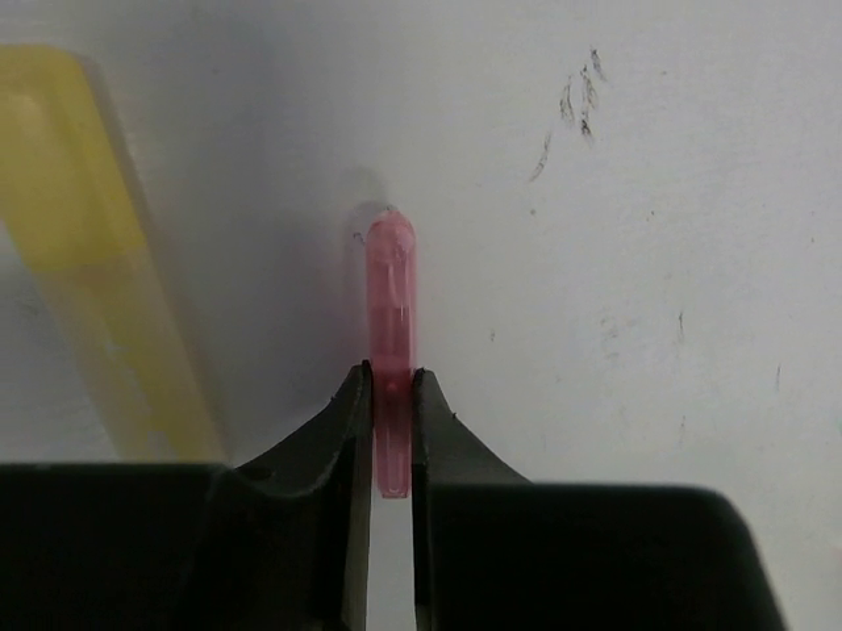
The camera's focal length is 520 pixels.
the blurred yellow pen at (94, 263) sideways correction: Left: 7 cm.
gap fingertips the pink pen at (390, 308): 2 cm.
